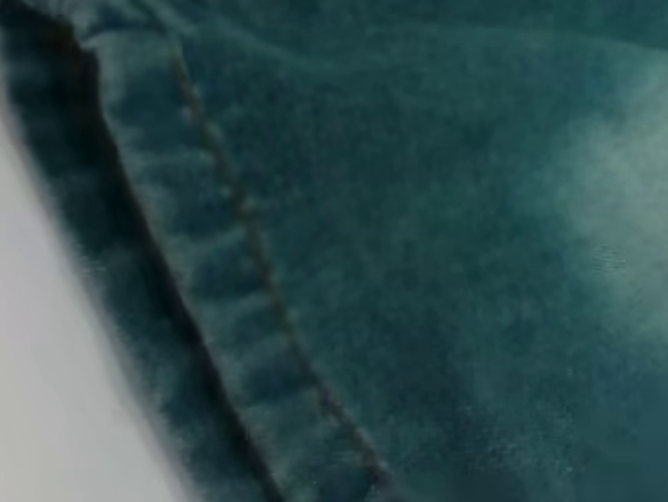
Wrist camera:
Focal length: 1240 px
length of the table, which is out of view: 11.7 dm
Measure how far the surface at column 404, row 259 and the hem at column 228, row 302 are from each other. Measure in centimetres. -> 3.5 centimeters.
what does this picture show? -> it's a blurry close-up of teal-blue denim-like fabric with a stitched seam running along its left side.
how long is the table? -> the table is 11.7 dm long.
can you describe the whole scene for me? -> most of the view is filled by dark teal, denim-like cloth with a paler faded patch on the right. a puckered, stitched seam runs diagonally down the left side, next to a dark fold. a plain light grey surface shows in the lower left corner.
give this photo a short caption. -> close-up of stitched teal denim
